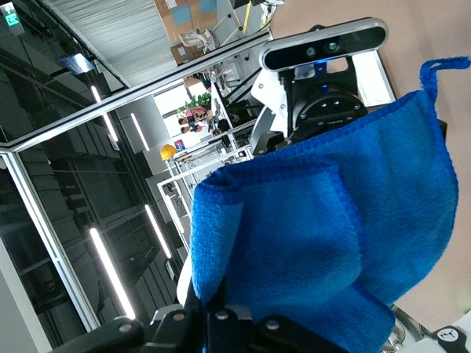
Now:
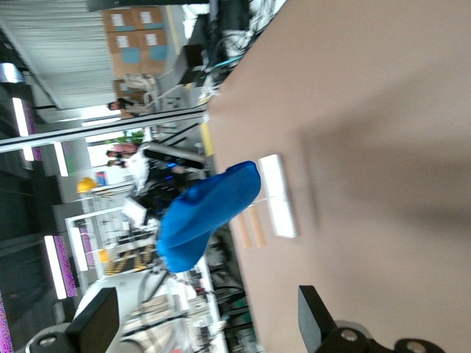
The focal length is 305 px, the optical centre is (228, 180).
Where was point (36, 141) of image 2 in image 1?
[111, 104]
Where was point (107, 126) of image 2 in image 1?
[172, 74]
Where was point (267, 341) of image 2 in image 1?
hidden
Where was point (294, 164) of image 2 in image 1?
[401, 45]
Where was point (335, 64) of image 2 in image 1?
out of view
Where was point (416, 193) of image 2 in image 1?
out of view
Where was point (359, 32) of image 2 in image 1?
out of view
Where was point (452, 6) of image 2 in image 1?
out of view
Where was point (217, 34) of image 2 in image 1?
out of view
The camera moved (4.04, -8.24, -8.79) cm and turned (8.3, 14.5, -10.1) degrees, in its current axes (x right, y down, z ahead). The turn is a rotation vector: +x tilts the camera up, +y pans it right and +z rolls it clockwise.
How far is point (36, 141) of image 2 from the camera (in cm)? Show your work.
Same point in image 1: (111, 104)
Lens distortion: small
Corrected for the turn = (111, 104) rotated by (-8.3, -14.5, 10.1) degrees = (31, 114)
Disparity in y = 114 - 141 = -27 px
Pixels from centre = 114 - 180 = -66 px
Depth = (focal length · move down - pixels from centre · move ahead) / disparity = (305 · (-8.24) - (-66) · (-8.79)) / (-27) = (-2513.2 - 580.14) / (-27) = -3093.34 / (-27) = 114.6 cm
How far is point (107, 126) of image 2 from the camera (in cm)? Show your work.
Same point in image 1: (172, 74)
Lens distortion: small
Corrected for the turn = (172, 74) rotated by (-8.3, -14.5, 10.1) degrees = (108, 100)
Disparity in y = 100 - 126 = -26 px
Pixels from centre = 100 - 180 = -80 px
Depth = (focal length · move down - pixels from centre · move ahead) / disparity = (305 · (-8.24) - (-80) · (-8.79)) / (-26) = (-2513.2 - 703.2) / (-26) = -3216.4 / (-26) = 123.7 cm
